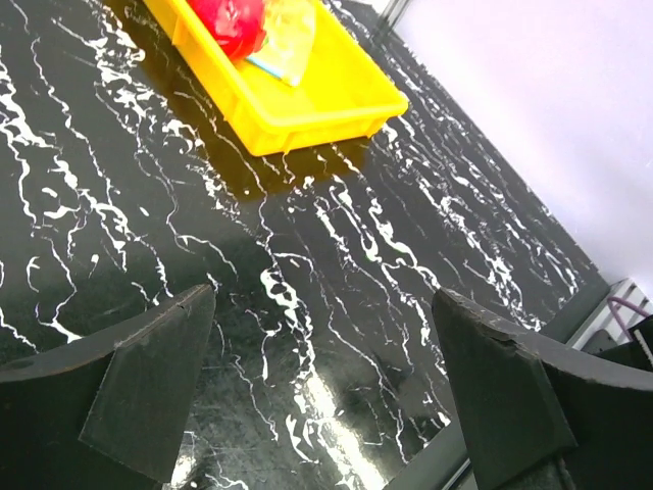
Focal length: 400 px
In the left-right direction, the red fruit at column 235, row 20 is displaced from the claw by 4.0 in left.
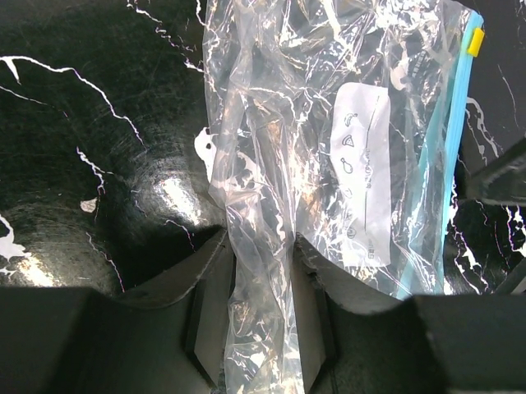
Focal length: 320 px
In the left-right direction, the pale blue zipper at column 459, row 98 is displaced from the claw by 5.3 in right.
